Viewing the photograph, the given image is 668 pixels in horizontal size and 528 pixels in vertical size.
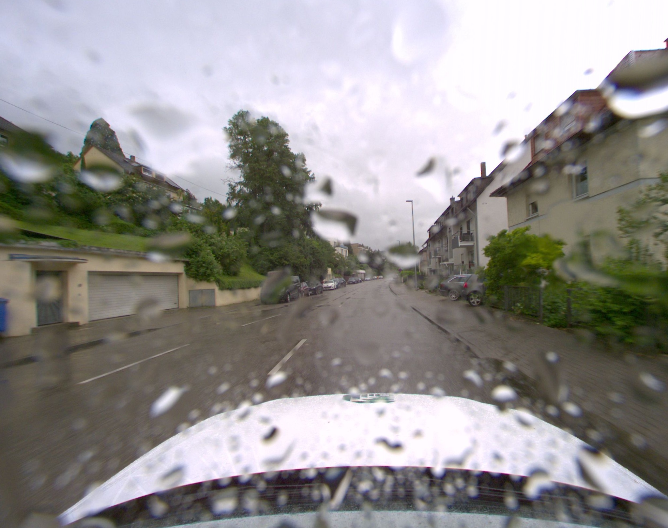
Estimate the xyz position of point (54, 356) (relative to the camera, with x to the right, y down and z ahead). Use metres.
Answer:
(-7.16, 2.37, 8.85)

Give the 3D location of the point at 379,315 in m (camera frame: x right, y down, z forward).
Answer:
(2.03, 2.21, 13.63)

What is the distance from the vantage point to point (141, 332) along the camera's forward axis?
12.1 m

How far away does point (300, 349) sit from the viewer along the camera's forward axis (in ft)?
23.9

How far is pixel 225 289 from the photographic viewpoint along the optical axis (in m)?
22.0

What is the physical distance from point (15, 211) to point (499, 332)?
105ft

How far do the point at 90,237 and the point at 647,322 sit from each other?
98.1 ft

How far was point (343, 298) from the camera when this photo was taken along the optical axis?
88.9 feet

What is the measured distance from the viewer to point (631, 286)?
5148 mm

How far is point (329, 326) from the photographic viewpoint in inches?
415

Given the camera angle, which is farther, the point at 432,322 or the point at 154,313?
the point at 154,313

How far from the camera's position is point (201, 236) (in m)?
24.4

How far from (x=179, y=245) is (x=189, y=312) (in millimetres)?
4155

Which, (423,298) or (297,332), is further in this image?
(423,298)

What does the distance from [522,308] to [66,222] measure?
33739mm

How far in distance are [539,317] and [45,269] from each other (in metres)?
16.8

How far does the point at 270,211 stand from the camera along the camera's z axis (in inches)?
1761

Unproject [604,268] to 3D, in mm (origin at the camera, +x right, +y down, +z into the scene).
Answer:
(5180, 85, 5575)

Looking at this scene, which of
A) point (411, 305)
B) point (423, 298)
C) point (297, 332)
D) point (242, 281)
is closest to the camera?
point (297, 332)

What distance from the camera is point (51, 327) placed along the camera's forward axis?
41.1ft

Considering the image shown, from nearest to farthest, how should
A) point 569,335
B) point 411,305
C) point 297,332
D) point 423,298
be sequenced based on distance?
point 569,335, point 297,332, point 411,305, point 423,298

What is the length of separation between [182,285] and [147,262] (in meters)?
3.27
